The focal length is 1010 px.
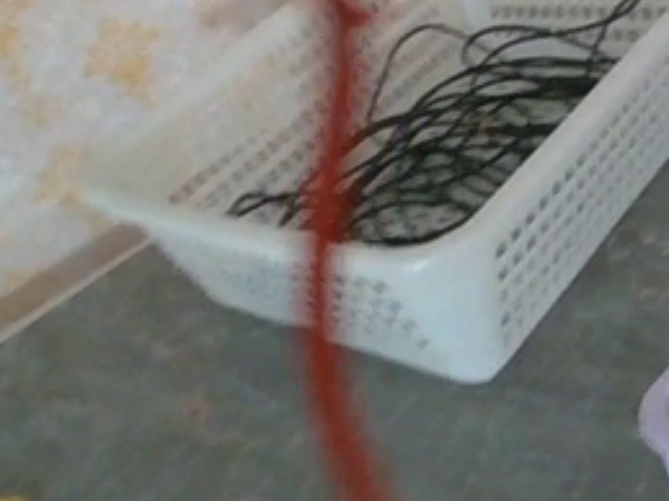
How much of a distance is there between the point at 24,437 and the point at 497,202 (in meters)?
0.302

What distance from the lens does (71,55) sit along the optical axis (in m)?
0.683

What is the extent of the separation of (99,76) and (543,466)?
0.434 metres

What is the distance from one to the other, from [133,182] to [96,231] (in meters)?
0.205

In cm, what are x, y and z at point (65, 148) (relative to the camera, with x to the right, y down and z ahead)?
(-18.7, -7.2, 70.4)

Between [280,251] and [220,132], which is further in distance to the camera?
[220,132]

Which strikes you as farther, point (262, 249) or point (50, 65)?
point (50, 65)

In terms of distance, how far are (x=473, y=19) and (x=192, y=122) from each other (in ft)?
0.769

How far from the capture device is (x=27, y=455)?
528 millimetres

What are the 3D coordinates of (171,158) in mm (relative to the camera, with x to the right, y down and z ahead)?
(-90, -52, 561)

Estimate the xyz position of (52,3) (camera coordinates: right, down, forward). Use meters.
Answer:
(-0.188, -0.165, 0.664)

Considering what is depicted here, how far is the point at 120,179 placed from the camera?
1.767 feet

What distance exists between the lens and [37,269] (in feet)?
2.372

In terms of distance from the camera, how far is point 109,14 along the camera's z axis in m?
0.687

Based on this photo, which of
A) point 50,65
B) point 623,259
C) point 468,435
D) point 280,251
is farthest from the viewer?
point 50,65

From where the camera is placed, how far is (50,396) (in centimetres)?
56.4

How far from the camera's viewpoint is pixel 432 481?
0.421 metres

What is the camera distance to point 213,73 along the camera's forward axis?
22.91 inches

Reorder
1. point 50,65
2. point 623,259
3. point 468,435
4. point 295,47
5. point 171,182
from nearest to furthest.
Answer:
point 468,435 → point 623,259 → point 171,182 → point 295,47 → point 50,65

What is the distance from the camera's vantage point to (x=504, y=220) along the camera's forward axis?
0.369m

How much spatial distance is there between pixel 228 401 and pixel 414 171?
7.02 inches

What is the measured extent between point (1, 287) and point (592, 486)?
468 mm

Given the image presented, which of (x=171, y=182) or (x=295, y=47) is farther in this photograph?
(x=295, y=47)
